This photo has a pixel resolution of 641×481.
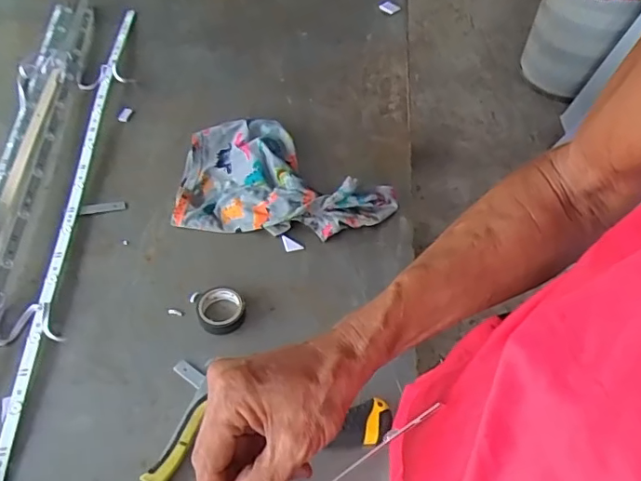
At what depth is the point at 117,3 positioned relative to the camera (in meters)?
1.043

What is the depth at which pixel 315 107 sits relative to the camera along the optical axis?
85.9cm

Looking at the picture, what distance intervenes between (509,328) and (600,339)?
0.107 m

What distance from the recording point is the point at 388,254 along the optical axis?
676 millimetres

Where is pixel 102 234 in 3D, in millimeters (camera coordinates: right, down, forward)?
(-278, -7, 671)

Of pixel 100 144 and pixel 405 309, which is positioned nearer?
pixel 405 309

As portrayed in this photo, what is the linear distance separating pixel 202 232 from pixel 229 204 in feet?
0.179

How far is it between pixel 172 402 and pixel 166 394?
0.037ft

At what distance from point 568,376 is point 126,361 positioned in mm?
451

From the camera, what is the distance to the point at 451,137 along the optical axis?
2.038 m

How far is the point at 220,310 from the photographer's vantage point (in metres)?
0.615

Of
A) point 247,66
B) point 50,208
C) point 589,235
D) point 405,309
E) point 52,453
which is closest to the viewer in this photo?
point 405,309

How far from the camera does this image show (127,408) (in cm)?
53.2

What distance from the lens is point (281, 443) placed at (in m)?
0.296

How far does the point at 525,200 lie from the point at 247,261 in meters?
0.370

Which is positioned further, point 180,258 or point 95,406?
point 180,258

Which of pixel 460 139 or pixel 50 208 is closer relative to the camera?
pixel 50 208

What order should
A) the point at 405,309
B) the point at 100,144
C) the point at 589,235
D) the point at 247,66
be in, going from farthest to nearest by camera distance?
the point at 247,66, the point at 100,144, the point at 589,235, the point at 405,309

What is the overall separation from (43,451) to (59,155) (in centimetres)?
42.7

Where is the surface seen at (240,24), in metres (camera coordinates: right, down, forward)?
(-0.150, -0.404, 0.983)

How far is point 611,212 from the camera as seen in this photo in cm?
39.0

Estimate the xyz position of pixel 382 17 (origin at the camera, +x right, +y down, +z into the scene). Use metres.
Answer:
(0.130, -0.466, 1.095)

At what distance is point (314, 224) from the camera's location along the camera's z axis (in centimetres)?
68.4
